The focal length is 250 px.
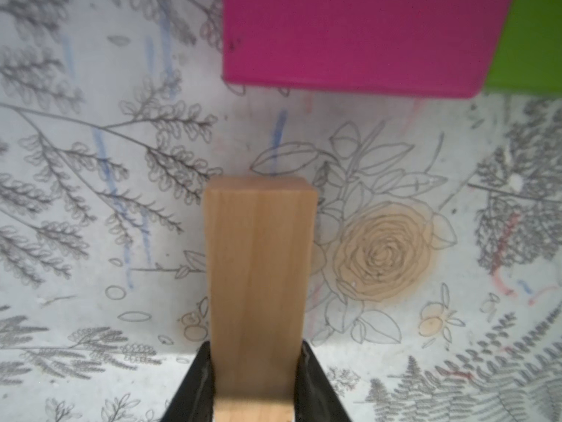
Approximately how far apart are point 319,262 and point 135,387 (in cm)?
9.1

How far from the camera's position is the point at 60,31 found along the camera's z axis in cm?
5.4

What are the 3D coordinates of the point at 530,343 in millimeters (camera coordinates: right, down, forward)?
(114, 57, 128)

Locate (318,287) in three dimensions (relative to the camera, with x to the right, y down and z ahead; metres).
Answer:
(0.014, 0.027, 0.095)

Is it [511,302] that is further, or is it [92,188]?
[511,302]

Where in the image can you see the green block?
[555,41]

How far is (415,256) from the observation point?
0.319 ft

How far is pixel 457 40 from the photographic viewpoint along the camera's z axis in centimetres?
6.0

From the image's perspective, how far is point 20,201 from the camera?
65mm

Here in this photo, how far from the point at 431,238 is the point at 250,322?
2.75 inches

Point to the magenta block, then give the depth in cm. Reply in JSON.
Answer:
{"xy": [356, 41], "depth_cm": 5.6}

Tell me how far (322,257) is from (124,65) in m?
0.080

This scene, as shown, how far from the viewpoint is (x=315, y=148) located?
0.249 ft

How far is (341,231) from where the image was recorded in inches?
3.46

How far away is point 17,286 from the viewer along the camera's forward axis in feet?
0.241

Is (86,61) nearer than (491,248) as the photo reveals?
Yes

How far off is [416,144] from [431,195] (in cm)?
1.8

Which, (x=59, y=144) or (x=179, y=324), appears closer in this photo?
(x=59, y=144)

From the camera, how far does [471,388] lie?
13.4cm

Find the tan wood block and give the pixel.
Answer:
[258,267]
